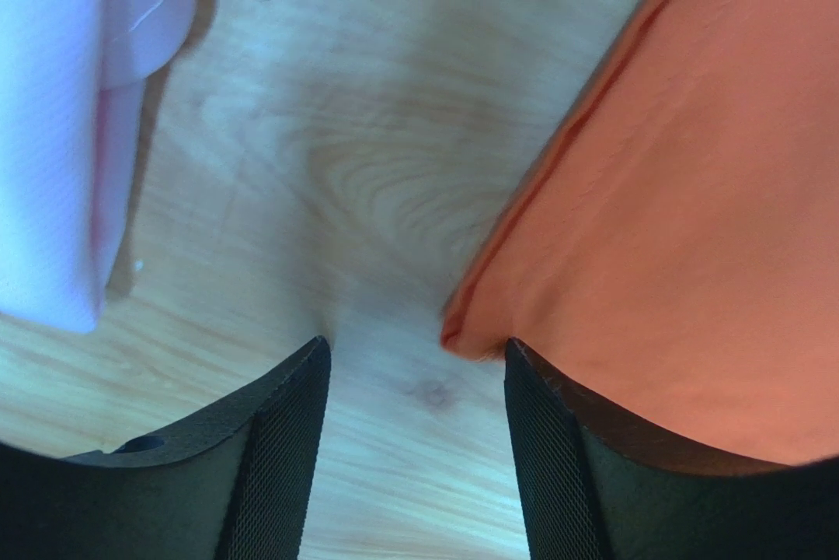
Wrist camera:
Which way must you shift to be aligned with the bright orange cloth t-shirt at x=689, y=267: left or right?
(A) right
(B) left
(A) right

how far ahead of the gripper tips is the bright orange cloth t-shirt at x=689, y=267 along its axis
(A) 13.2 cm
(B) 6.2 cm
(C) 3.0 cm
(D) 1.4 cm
(D) 1.4 cm

